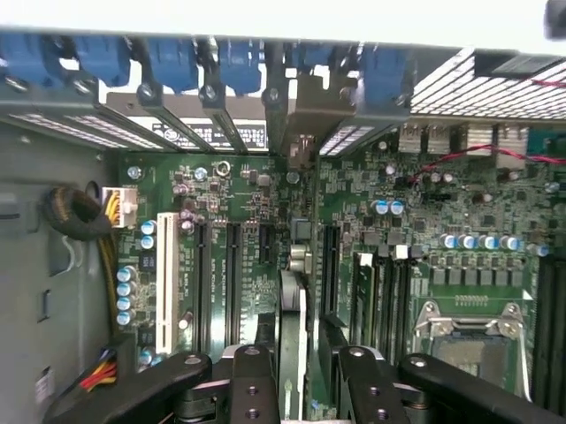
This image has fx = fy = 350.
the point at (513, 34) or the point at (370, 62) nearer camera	point at (513, 34)
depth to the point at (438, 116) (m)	0.188
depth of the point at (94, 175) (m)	0.204
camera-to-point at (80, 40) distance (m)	0.096
